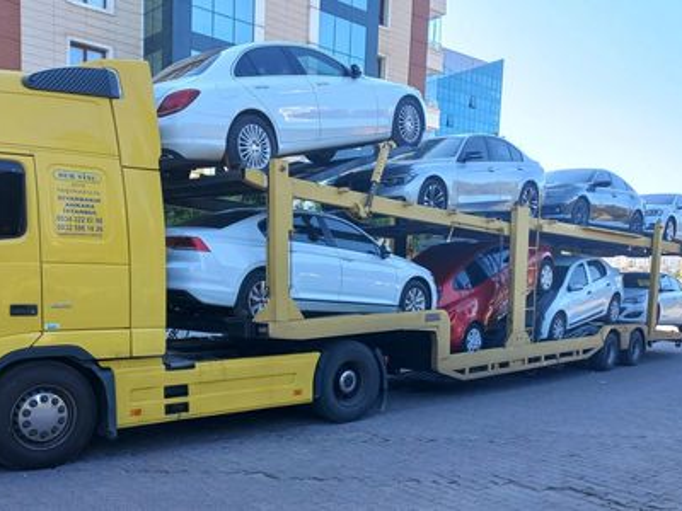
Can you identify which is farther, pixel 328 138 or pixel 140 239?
pixel 328 138

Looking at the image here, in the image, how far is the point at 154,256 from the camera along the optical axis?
19.5ft

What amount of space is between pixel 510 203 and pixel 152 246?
21.1 ft

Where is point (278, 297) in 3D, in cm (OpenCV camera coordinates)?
(-61, 41, 677)

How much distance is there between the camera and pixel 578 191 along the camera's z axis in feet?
41.0

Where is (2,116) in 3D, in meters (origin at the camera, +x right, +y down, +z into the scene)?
(-2.63, -1.08, 5.27)

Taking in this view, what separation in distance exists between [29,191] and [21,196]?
2.9 inches

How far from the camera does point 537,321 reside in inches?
445

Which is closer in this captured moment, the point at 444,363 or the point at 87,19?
the point at 444,363

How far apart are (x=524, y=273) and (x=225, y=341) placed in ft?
15.8

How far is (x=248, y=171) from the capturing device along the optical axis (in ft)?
21.4

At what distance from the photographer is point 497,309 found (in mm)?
10429

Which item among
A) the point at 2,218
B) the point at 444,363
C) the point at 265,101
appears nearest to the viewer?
the point at 2,218

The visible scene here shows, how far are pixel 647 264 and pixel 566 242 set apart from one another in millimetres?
4000

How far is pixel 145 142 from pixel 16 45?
14.9 m

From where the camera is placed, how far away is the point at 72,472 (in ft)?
17.8

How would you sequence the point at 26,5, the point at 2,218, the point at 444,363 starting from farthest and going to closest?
1. the point at 26,5
2. the point at 444,363
3. the point at 2,218

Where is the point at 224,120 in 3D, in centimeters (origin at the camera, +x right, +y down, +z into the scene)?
(-112, -130, 661)

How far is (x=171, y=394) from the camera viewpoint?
6.10 metres

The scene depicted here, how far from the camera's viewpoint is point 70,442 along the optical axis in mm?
5499

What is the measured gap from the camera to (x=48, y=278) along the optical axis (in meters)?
5.37

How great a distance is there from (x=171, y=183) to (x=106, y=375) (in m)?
2.28

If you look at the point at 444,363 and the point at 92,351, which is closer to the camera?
the point at 92,351
